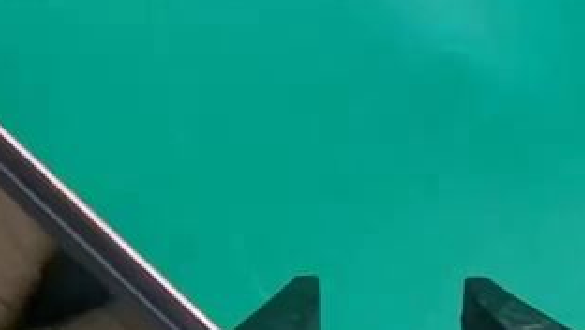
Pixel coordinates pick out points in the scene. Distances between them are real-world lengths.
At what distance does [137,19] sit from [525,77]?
13.3 cm

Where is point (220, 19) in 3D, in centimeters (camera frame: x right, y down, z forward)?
(-2.3, -4.8, 20.7)

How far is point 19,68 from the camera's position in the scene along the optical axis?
24.8cm

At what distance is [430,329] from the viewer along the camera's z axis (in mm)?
201

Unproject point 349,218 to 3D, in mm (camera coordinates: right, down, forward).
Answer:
(20, 18, 204)

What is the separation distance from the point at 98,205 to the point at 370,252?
0.113 metres

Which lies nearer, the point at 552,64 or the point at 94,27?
the point at 552,64

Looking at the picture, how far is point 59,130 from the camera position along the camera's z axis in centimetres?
24.7

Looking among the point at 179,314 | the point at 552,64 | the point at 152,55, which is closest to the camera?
the point at 552,64

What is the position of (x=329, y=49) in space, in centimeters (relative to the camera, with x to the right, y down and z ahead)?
(1.2, -3.6, 19.4)

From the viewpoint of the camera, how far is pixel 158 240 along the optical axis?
0.240 m

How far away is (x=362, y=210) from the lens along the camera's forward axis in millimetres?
201

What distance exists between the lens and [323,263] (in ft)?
0.695

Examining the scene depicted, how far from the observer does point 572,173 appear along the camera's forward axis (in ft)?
0.563

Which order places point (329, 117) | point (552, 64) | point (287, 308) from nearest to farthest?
point (287, 308)
point (552, 64)
point (329, 117)

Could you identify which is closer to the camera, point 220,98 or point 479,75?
point 479,75

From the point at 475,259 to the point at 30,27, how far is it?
0.184 meters

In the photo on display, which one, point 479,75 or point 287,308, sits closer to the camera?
point 287,308

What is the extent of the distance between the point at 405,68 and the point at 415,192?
3.9cm

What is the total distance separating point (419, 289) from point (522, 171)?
5.3cm

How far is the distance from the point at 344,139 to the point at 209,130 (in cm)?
5.0

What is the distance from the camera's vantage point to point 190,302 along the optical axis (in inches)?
9.44

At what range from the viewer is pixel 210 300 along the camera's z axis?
0.236 metres
